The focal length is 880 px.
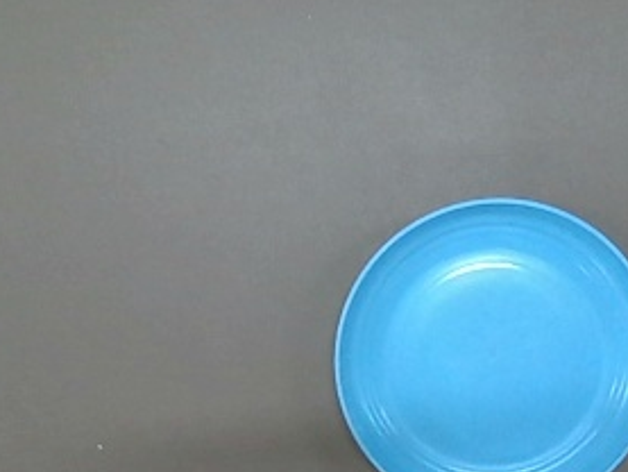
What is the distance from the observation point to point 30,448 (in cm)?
57.1

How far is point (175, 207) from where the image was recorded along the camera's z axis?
564mm

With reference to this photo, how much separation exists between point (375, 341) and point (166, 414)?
14.4cm

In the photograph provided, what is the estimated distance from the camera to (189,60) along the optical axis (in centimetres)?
56.4

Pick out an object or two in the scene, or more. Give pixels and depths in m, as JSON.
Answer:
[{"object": "blue plate", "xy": [497, 359], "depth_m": 0.543}]

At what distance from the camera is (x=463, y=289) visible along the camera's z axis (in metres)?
0.545

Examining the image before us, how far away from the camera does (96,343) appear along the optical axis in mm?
567

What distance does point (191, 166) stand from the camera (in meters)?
0.563

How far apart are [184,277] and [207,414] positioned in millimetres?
88

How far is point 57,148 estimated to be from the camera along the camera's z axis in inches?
22.43

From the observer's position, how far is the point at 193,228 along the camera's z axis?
563 mm

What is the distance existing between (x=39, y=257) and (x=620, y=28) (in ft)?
1.271

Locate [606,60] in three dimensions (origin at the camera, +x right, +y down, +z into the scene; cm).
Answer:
(17.9, -10.6, 54.6)

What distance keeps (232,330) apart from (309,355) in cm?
5.2

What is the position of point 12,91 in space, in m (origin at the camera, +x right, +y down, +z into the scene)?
(-0.187, -0.087, 0.572)
